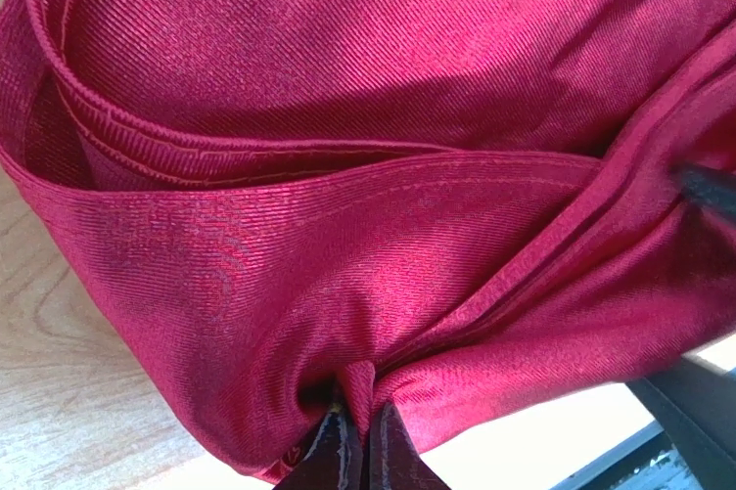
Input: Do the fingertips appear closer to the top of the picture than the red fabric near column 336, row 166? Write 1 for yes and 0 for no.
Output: 0
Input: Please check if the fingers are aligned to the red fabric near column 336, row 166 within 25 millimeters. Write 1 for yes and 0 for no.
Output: 0
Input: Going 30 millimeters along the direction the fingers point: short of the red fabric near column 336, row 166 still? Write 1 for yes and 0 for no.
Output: 0
